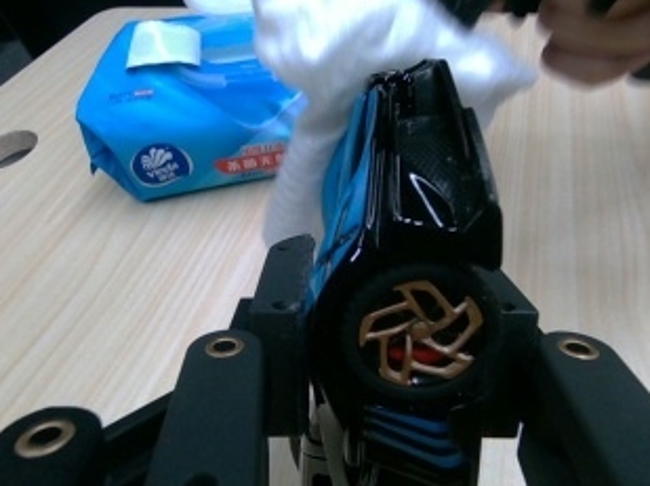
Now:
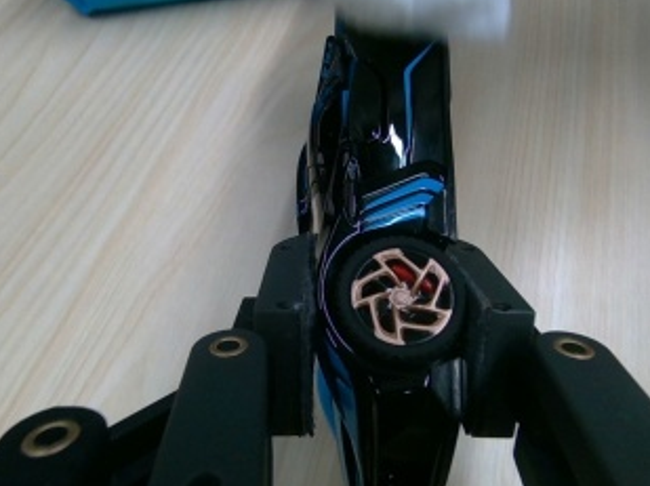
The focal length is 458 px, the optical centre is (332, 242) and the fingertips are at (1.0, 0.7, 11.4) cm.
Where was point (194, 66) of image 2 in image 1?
[221, 239]
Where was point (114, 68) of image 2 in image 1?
[162, 243]
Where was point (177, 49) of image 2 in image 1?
[209, 226]
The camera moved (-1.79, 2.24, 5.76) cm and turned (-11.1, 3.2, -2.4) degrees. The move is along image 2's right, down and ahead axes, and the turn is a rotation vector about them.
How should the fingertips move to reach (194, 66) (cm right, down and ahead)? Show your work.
Same point in image 1: (221, 239)
Lens distortion: small
Corrected for the turn = (221, 239) rotated by (11.1, -3.2, 2.4) degrees = (193, 143)
Parallax in y = 143 - 66 = 77 px
Pixels from centre = 143 - 242 = -99 px
Depth = (focal length * move down - pixels from centre * move ahead) / parallax = (458 * 2.24 - (-99) * 5.76) / 77 = (1025.92 - (-570.24)) / 77 = 1596.16 / 77 = 20.7 cm
Right of the camera = (x - centre x) * depth / focal length = (194 - 332) * 20.7 / 458 = -6.2 cm
Down from the camera = (y - centre y) * depth / focal length = (66 - 242) * 20.7 / 458 = -8.0 cm
From the fingertips = (right, down, depth) - fingertips = (-6.2, -8.0, 20.7) - (1.0, 0.7, 11.4) = (-7.2, -8.7, 9.3) cm
Is that point where the fingertips would close? no
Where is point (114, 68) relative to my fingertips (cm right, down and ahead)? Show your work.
Same point in image 1: (162, 243)
Lens distortion: small
Corrected for the turn = (162, 243) rotated by (11.1, -3.2, 2.4) degrees = (130, 144)
Parallax in y = 144 - 68 = 76 px
Pixels from centre = 144 - 242 = -98 px
Depth = (focal length * move down - pixels from centre * move ahead) / parallax = (458 * 2.24 - (-98) * 5.76) / 76 = (1025.92 - (-564.48)) / 76 = 1590.4 / 76 = 20.9 cm
Right of the camera = (x - centre x) * depth / focal length = (114 - 332) * 20.9 / 458 = -9.9 cm
Down from the camera = (y - centre y) * depth / focal length = (68 - 242) * 20.9 / 458 = -7.9 cm
From the fingertips = (right, down, depth) - fingertips = (-9.9, -7.9, 20.9) - (1.0, 0.7, 11.4) = (-10.9, -8.6, 9.5) cm
Is that point where the fingertips would close? no
